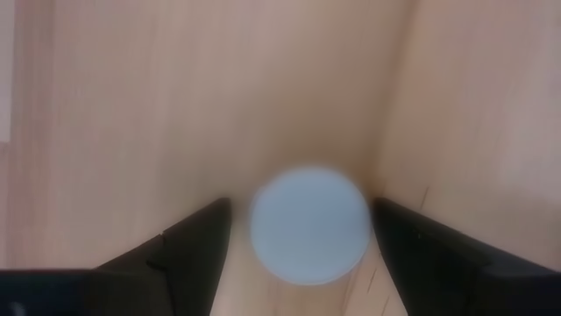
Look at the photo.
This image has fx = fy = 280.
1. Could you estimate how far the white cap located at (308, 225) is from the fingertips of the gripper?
roughly 20 millimetres
